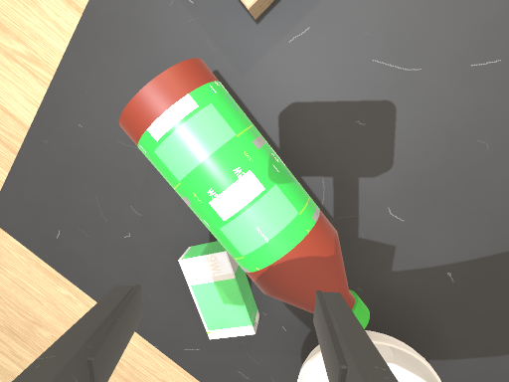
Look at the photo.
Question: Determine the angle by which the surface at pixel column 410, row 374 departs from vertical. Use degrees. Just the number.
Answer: 43

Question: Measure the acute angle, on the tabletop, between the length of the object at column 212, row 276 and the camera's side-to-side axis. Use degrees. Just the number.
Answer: 73

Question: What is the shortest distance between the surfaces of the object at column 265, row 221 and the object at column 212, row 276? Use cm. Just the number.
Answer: 1.1

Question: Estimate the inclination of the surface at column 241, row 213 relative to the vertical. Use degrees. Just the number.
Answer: 84

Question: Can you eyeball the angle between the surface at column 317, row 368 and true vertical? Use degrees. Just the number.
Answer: 43

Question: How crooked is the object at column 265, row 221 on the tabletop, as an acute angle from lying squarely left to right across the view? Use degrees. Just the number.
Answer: 51

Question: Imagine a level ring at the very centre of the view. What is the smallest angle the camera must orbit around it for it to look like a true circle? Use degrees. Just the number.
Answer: 20

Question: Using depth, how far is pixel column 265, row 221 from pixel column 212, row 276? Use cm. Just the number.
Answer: 8.3

